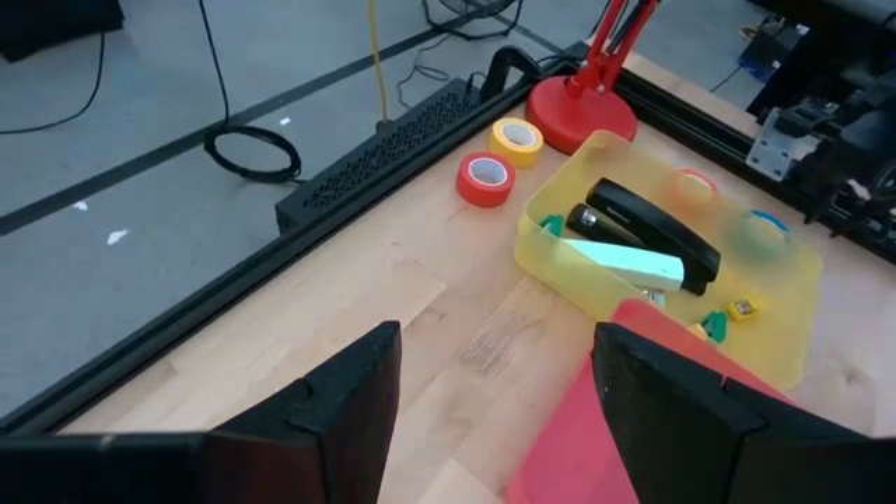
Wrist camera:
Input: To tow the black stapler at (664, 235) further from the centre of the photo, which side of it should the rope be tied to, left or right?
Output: right
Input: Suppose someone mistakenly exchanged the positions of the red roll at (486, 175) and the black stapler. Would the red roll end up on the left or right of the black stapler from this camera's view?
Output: right
